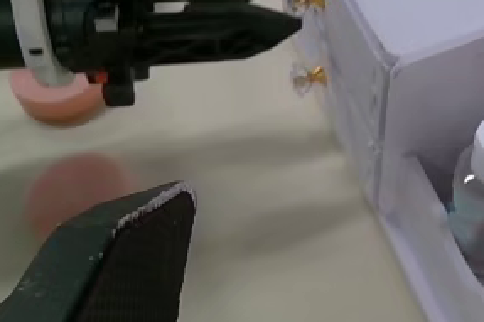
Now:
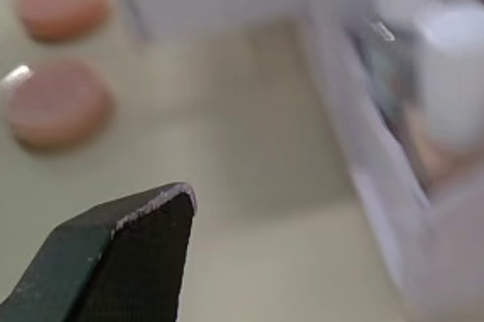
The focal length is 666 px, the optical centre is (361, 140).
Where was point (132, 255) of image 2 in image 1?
on the gripper
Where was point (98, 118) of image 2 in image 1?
hidden
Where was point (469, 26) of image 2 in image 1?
out of view
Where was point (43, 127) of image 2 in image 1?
hidden
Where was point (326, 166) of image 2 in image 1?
[383, 273]
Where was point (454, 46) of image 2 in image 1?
out of view
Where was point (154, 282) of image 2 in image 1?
on the gripper
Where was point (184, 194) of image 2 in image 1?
on the gripper
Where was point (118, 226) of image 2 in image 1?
on the gripper
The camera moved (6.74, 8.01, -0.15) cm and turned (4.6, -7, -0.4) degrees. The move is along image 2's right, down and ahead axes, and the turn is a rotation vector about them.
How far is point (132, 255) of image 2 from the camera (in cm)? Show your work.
Match in image 1: it moves with the camera, so can't triangulate
Estimated depth ≈ 7.6 cm
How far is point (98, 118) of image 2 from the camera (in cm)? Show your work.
Match in image 1: hidden, so can't triangulate
Estimated depth ≈ 35.1 cm
